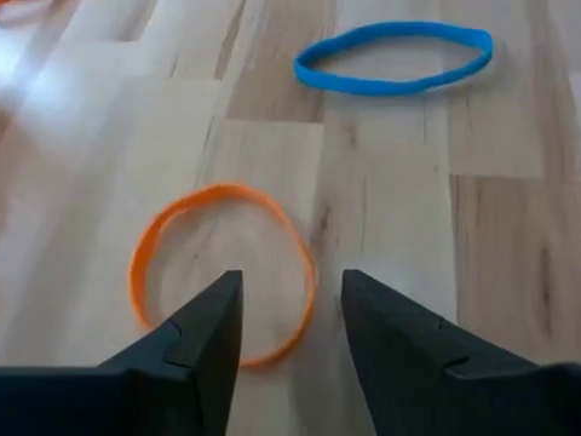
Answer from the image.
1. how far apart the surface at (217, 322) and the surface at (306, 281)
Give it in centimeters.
5.2 centimeters
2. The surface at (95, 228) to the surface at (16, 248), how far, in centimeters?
2.9 centimeters
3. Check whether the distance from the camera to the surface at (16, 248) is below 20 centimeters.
Yes
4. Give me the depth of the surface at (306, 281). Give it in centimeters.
12.0 centimeters
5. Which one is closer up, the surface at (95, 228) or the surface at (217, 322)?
The surface at (217, 322)
